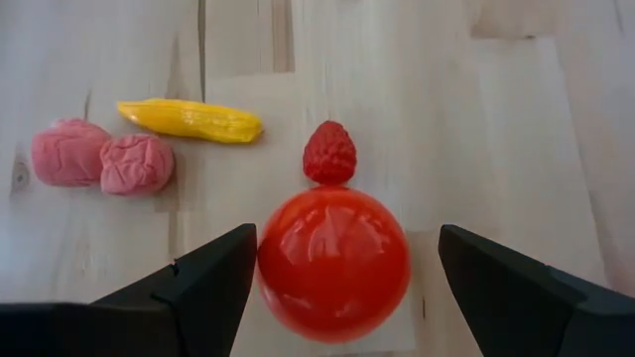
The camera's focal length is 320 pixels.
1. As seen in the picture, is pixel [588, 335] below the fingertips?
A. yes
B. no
A
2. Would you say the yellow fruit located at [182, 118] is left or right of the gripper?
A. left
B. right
A
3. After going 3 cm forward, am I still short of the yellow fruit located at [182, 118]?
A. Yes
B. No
A
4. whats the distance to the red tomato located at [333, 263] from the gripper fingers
15 mm
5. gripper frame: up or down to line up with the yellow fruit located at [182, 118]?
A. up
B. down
A
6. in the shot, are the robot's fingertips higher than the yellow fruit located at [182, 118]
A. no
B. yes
A
